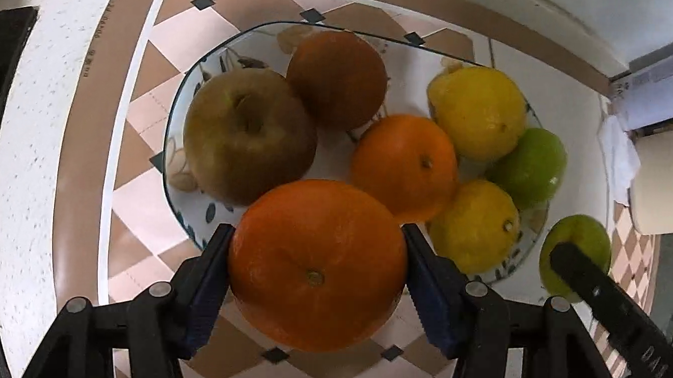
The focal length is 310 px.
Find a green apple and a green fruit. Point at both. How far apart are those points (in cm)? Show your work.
Green apple: at (248, 129), depth: about 12.4 cm
Green fruit: at (532, 172), depth: about 16.1 cm
Difference across the image: about 16.9 cm
Depth difference = 16.1 - 12.4 = 3.7 cm
Distance = sqrt(difference across the image^2 + depth difference^2) = sqrt(16.9^2 + 3.7^2) = 17.3 cm
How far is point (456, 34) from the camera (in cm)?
23.2
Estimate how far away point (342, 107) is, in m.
0.147
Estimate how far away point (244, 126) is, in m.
0.124
